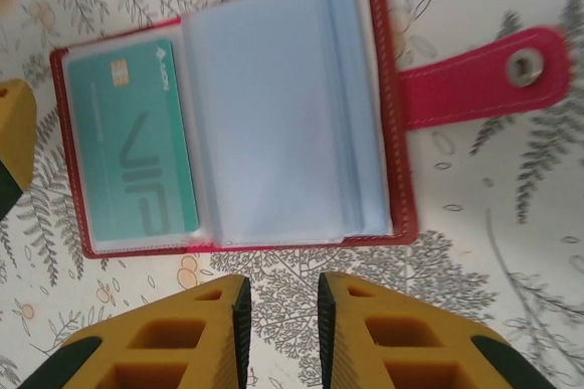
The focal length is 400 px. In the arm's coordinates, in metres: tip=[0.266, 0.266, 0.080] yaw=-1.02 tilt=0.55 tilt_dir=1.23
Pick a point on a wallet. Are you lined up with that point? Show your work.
Wallet: at (242, 124)
Going straight down, the gripper lands at: (336, 238)
Gap right in the picture ≈ -0.040 m
Gap up in the picture ≈ 0.041 m
Picture right, in the arm's axes = (cos(yaw), sin(yaw)) = (cos(-1.02), sin(-1.02)) = (0.523, -0.852)
Picture up, in the arm's axes = (-sin(yaw), cos(yaw)) = (0.852, 0.523)
Move = gap right * picture right + gap up * picture up = -0.040 * (0.523, -0.852) + 0.041 * (0.852, 0.523) = (0.014, 0.056) m
Goal = tip + move = (0.266, 0.266) + (0.014, 0.056) = (0.280, 0.322) m
Length of the move = sqrt(0.014^2 + 0.056^2) = 0.058 m
Lined up (within 0.02 m)? 0.058 >= 0.02, so no
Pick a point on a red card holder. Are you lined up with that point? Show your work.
Red card holder: at (467, 86)
Going straight down, the gripper lands at: (336, 238)
Gap right in the picture ≈ 0.042 m
Gap up in the picture ≈ 0.052 m
Picture right, in the arm's axes = (cos(yaw), sin(yaw)) = (cos(-1.02), sin(-1.02)) = (0.523, -0.852)
Picture up, in the arm's axes = (-sin(yaw), cos(yaw)) = (0.852, 0.523)
Move = gap right * picture right + gap up * picture up = 0.042 * (0.523, -0.852) + 0.052 * (0.852, 0.523) = (0.066, -0.009) m
Goal = tip + move = (0.266, 0.266) + (0.066, -0.009) = (0.332, 0.257) m
Length of the move = sqrt(0.066^2 + (-0.009)^2) = 0.067 m
Lined up (within 0.02 m)? 0.067 >= 0.02, so no
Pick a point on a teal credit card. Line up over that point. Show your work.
Teal credit card: at (124, 94)
Going straight down, the gripper lands at: (336, 238)
Gap right in the picture ≈ -0.099 m
Gap up in the picture ≈ 0.055 m
Picture right, in the arm's axes = (cos(yaw), sin(yaw)) = (cos(-1.02), sin(-1.02)) = (0.523, -0.852)
Picture up, in the arm's axes = (-sin(yaw), cos(yaw)) = (0.852, 0.523)
Move = gap right * picture right + gap up * picture up = -0.099 * (0.523, -0.852) + 0.055 * (0.852, 0.523) = (-0.005, 0.113) m
Goal = tip + move = (0.266, 0.266) + (-0.005, 0.113) = (0.261, 0.379) m
Length of the move = sqrt((-0.005)^2 + 0.113^2) = 0.113 m
Lined up before the move (within 0.02 m)? 0.113 >= 0.02, so no
